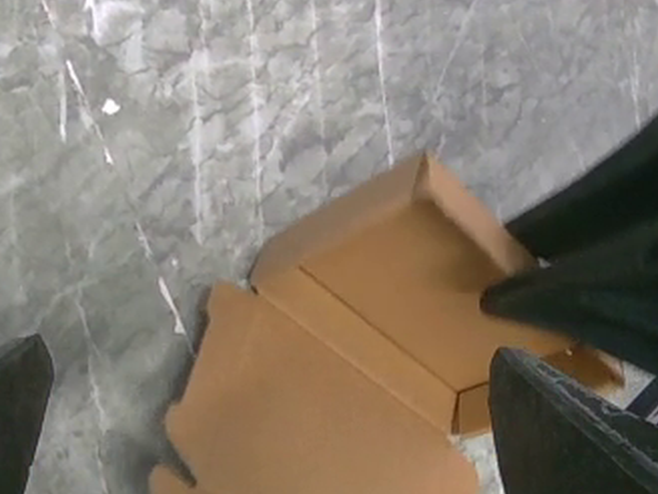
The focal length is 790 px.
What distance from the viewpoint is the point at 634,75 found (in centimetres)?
52.7

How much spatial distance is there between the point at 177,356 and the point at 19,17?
0.433ft

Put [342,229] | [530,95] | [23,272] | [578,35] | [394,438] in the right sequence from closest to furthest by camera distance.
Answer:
[23,272]
[342,229]
[394,438]
[530,95]
[578,35]

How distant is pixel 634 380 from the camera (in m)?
0.482

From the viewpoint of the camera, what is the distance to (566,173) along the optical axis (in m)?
0.462

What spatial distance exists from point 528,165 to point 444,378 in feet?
0.489

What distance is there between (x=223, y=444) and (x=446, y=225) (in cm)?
11.2

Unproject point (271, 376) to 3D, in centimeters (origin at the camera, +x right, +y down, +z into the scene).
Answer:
(-2.2, 5.0, 30.3)

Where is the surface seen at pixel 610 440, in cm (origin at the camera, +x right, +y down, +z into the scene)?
(3.4, 2.4, 9.6)

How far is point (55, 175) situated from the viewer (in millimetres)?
268

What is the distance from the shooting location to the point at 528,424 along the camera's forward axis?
0.406 feet

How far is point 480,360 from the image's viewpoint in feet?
1.091

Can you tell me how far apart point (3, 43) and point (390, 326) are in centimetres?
18.1

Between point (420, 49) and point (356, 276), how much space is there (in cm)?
14.7

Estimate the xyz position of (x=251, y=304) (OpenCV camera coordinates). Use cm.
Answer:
(-3.0, 2.2, 30.3)

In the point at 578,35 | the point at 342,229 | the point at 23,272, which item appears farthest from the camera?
the point at 578,35

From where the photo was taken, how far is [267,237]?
0.322 meters

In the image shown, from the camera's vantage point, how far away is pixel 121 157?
0.285m

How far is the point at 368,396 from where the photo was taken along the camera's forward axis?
1.078 ft

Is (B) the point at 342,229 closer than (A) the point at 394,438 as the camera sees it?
Yes

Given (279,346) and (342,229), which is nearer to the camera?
(342,229)

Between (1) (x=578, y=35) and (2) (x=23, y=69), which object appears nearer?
(2) (x=23, y=69)

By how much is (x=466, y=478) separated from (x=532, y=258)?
111mm
